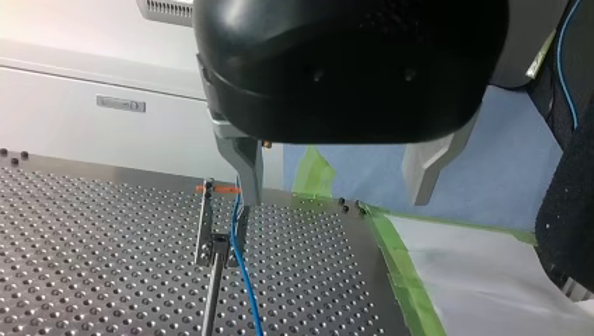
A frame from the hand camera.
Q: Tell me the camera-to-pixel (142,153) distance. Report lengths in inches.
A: About 43.9 inches
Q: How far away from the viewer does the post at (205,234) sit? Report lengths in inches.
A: About 11.4 inches
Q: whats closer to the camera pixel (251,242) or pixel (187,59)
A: Pixel (251,242)
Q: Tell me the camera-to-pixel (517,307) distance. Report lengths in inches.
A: About 21.8 inches
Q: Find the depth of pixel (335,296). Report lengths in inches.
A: About 18.6 inches
